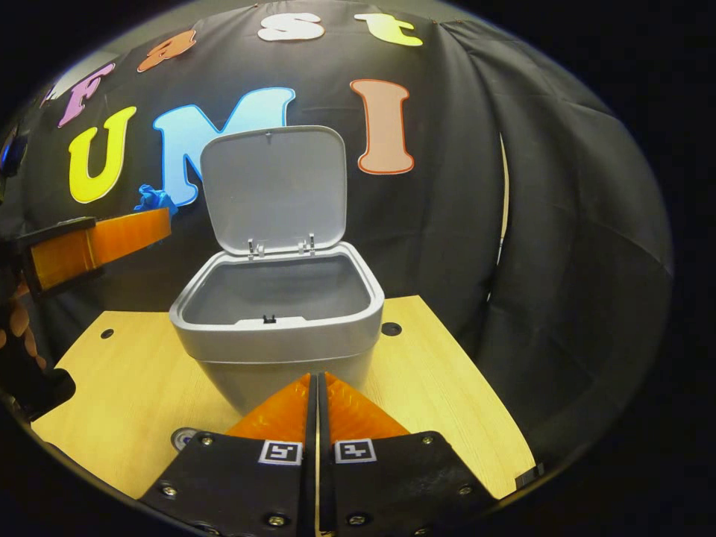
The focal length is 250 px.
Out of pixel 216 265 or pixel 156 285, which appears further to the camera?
pixel 156 285

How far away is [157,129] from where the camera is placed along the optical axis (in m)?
0.320

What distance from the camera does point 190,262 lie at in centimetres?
50.0

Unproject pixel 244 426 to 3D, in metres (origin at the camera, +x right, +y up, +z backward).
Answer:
(-0.044, -0.077, -0.071)

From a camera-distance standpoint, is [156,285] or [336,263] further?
[156,285]

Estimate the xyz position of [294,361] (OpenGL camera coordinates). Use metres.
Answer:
(-0.053, -0.093, -0.190)

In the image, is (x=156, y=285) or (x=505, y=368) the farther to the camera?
(x=505, y=368)

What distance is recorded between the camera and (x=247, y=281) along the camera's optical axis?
344mm

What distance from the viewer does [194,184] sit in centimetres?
41.4

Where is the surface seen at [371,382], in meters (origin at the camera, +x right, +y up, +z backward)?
(0.036, -0.247, -0.410)

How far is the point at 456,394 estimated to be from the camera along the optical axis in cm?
36.8

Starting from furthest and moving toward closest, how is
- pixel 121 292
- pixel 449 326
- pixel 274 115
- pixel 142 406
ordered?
pixel 449 326 → pixel 121 292 → pixel 274 115 → pixel 142 406

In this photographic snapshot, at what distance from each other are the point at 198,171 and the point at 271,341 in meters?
0.482

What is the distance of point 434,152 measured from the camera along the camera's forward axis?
1.801ft

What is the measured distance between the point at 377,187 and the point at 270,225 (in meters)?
0.333

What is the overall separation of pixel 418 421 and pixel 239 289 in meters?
0.398

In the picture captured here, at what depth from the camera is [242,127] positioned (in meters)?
0.396

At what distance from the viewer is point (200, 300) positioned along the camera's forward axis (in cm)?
23.2

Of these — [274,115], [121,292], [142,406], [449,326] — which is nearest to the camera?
[142,406]

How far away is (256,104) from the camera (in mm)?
380

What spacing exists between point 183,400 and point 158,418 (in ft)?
0.261

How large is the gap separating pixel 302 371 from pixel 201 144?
549 millimetres

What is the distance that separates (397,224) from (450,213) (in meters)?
0.162
